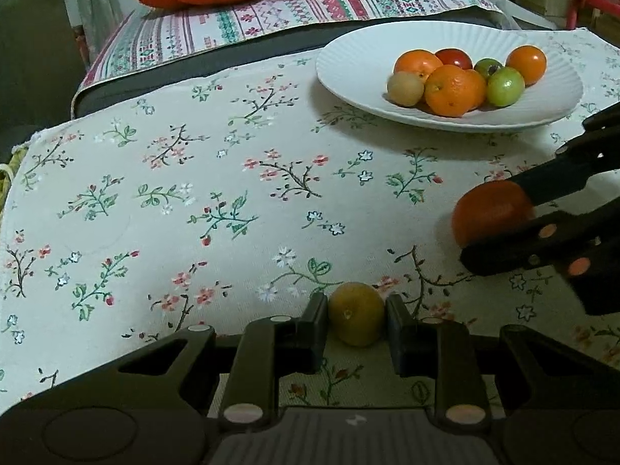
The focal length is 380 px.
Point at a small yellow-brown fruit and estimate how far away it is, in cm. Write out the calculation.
Pixel: (357, 321)
Edges: (356, 282), (356, 347)
Size in the image = 347 - 282 = 65 px
Physical size ~ 2.7 cm
Distance from the camera = focal length * physical size / size in the image = 380 * 2.7 / 65 = 15.8 cm
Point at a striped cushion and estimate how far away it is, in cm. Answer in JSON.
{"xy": [276, 18], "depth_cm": 36.6}
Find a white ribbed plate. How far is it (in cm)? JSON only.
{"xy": [351, 73], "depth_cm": 28.4}
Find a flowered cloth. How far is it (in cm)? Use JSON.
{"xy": [189, 185], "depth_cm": 23.3}
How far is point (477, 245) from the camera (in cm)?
15.7
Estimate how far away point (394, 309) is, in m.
0.135
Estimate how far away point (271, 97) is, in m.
0.312
